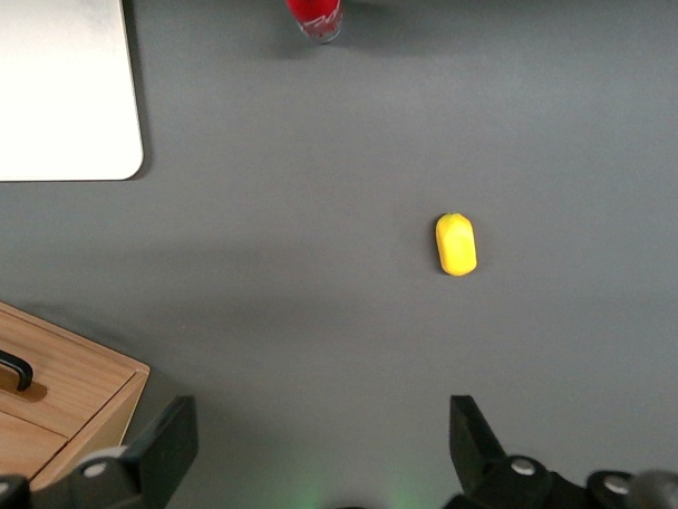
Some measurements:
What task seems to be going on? Possibly reaching for a small object
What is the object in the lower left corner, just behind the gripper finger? It is a wooden box or cabinet with drawers and a black handle.
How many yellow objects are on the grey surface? There is one yellow object.
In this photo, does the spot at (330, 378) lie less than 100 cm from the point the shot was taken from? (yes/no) Yes
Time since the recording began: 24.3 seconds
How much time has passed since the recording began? 24.3 seconds
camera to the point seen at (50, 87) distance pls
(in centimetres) About 52.9 cm
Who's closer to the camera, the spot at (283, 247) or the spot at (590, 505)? The spot at (590, 505)
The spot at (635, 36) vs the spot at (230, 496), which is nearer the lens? The spot at (635, 36)
